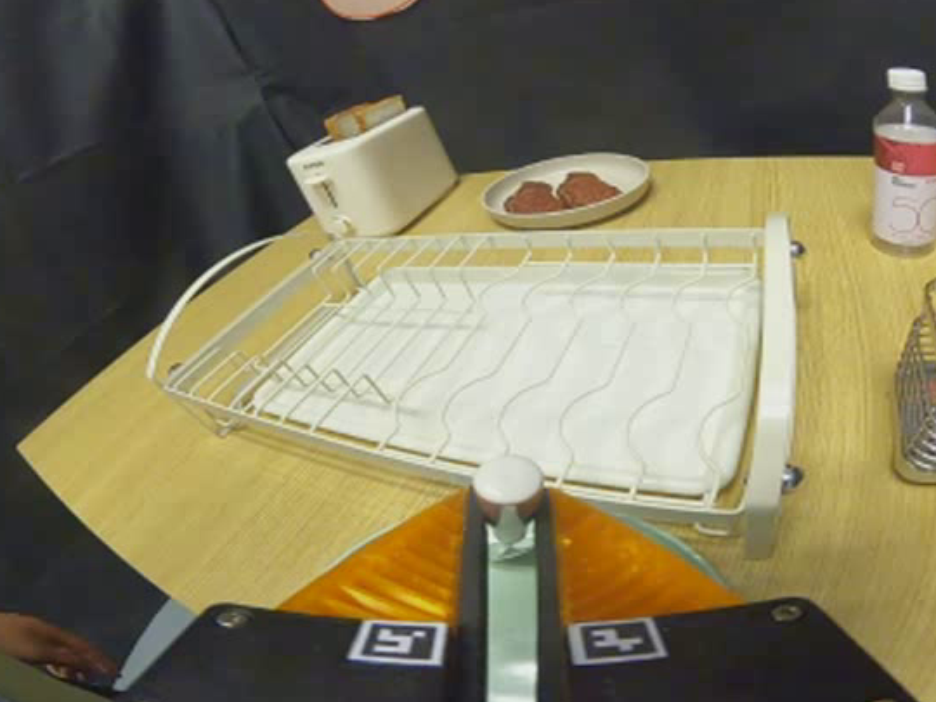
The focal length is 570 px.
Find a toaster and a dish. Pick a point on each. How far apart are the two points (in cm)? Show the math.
Toaster: at (373, 179), depth ≈ 63.1 cm
Dish: at (619, 170), depth ≈ 65.5 cm
Offset in the image plane ≈ 29.1 cm
Depth offset = 65.5 − 63.1 = 2.4 cm
Straight-line distance = √(offset in the image plane² + depth offset²) = √(29.1² + 2.4²) = 29.2 cm
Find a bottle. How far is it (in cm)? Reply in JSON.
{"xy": [912, 130], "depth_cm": 31.0}
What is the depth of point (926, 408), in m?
0.203
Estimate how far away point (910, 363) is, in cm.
24.7
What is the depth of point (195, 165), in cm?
95.4
